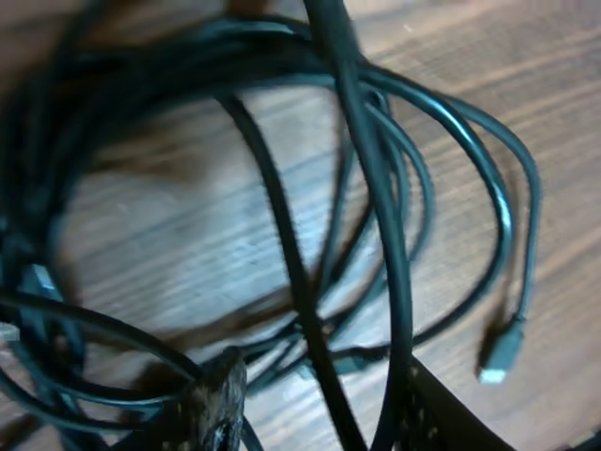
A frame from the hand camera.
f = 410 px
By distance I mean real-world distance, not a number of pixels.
Q: What distance is there between the spot at (x=185, y=350) and the spot at (x=496, y=130)?
A: Approx. 0.136 m.
Q: How much distance separates the camera from the spot at (x=125, y=150)?
A: Approx. 0.113 m.
Q: What depth does the camera see the spot at (x=435, y=75) at?
A: Approx. 0.126 m.
Q: How far away does the spot at (x=496, y=130) sit from the point where this was shot?
A: Approx. 0.138 m.
Q: how about the spot at (x=267, y=288), is it farther than 0.09 m from the camera
Yes or no?
A: Yes.
Q: For the log: distance between the spot at (x=122, y=407) and the spot at (x=537, y=258)?
A: Approx. 0.184 m.
